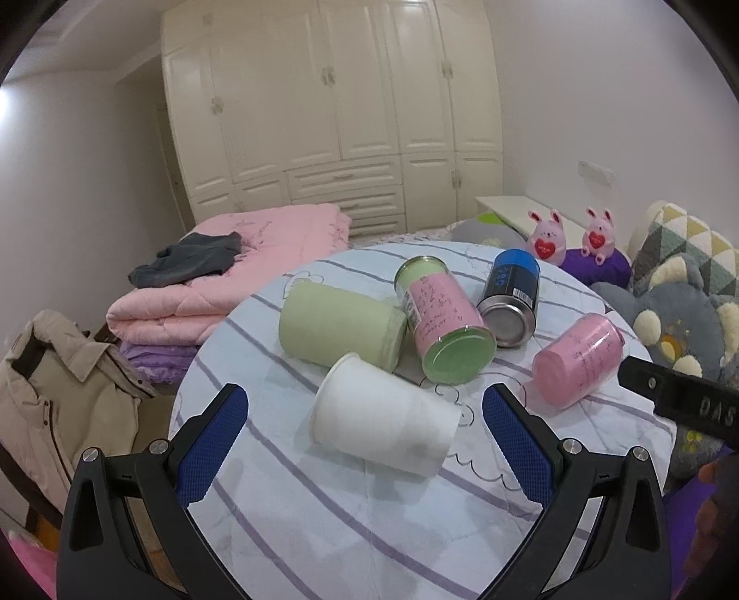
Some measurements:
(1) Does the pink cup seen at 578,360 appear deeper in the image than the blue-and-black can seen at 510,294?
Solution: No.
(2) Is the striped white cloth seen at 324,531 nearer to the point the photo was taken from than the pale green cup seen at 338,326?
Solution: Yes.
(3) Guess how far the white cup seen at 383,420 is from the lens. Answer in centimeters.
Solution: 15.5cm.
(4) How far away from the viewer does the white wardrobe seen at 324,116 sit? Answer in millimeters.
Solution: 1521mm.
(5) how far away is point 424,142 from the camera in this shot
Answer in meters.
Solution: 1.648m.
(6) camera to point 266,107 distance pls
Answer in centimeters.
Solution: 144.3cm.
